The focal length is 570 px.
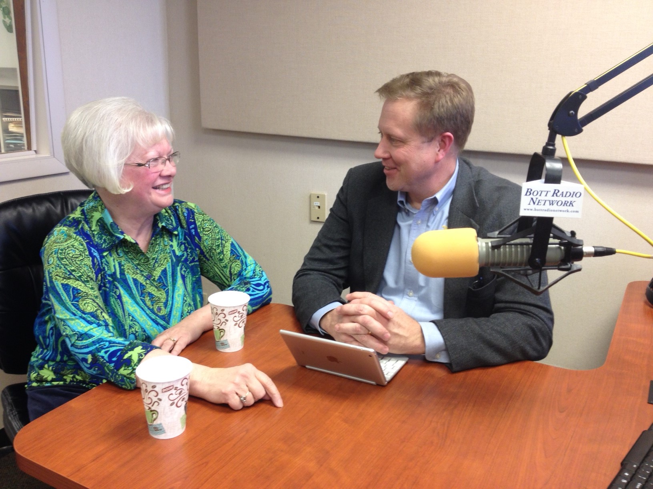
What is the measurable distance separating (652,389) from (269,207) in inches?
73.8

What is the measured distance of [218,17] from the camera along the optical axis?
2.52 metres

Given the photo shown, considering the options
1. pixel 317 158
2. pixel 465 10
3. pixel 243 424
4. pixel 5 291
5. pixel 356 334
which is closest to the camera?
pixel 243 424

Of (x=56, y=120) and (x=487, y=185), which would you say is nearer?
(x=487, y=185)

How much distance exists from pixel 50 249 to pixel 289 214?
4.65ft

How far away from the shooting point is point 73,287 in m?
1.27

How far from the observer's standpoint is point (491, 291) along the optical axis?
138 centimetres

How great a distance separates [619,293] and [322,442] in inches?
60.8

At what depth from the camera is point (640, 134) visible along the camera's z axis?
1868 millimetres

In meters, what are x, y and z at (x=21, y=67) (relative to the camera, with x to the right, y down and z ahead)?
(-1.13, -0.66, 2.09)

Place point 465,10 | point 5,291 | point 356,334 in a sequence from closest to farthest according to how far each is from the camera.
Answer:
point 356,334
point 5,291
point 465,10

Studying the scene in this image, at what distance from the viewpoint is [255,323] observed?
144 cm

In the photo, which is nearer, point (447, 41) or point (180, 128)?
point (447, 41)

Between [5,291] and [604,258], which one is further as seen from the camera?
[604,258]

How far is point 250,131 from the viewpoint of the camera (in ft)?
8.50

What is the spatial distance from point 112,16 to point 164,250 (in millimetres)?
1441

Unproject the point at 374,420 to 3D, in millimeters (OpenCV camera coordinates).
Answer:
(86, 315, 1011)

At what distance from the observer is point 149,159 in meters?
1.46

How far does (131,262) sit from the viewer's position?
57.0 inches

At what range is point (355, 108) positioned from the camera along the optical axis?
231 cm

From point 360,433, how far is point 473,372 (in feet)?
1.11

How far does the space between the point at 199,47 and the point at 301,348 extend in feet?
6.33

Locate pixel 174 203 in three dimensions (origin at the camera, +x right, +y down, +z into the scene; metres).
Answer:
(-0.44, -0.12, 1.62)
